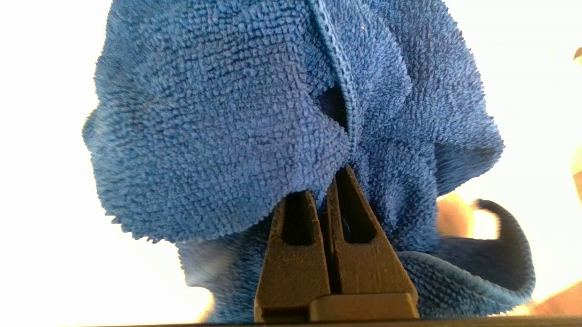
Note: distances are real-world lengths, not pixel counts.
The distance from point (456, 159) to point (422, 180) is 2cm.
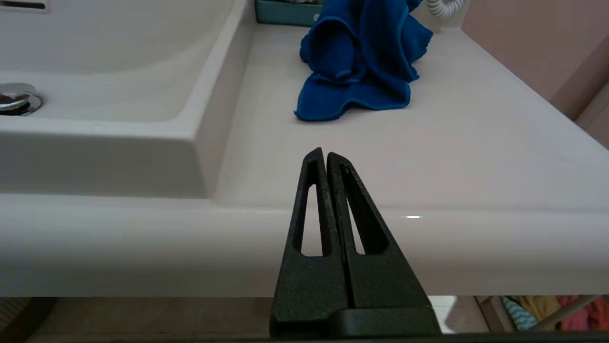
The distance from point (18, 287) to point (55, 268) is 4cm.
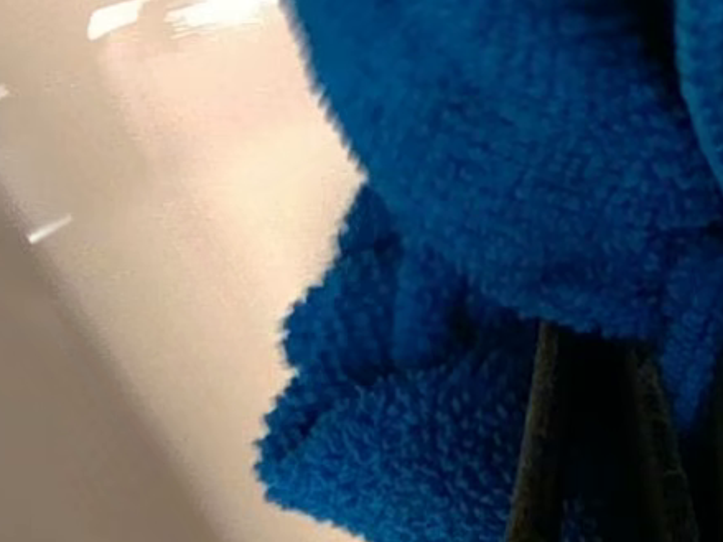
The distance from point (55, 46) to point (144, 228) is 3cm.
